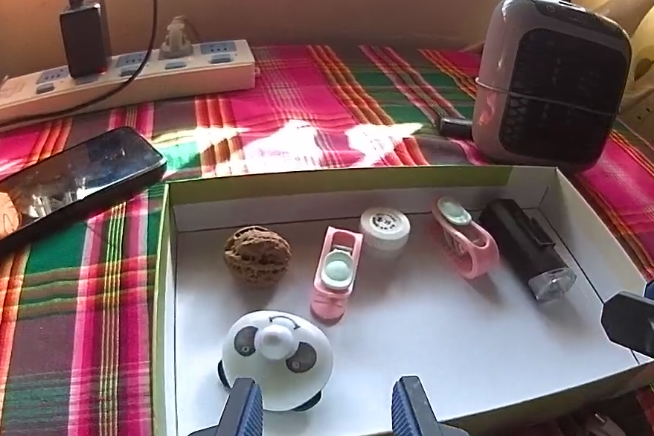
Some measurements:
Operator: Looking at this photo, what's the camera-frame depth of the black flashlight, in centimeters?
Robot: 23.5 cm.
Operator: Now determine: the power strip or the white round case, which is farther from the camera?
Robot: The power strip.
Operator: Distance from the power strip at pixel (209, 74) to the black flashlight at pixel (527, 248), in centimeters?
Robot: 29.4 cm.
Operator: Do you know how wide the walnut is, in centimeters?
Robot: 3.2 cm.
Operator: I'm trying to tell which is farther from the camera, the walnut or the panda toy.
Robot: The walnut.
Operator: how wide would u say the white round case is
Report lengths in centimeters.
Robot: 2.5 cm.
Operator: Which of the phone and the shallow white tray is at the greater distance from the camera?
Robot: The phone.
